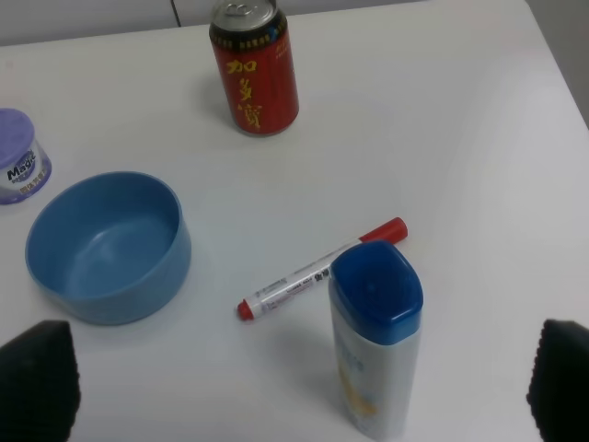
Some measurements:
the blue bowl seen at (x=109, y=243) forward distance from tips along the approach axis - 30.7 centimetres.
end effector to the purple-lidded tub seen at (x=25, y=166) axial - 35.9 centimetres.
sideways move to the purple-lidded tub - 23.0 centimetres left.
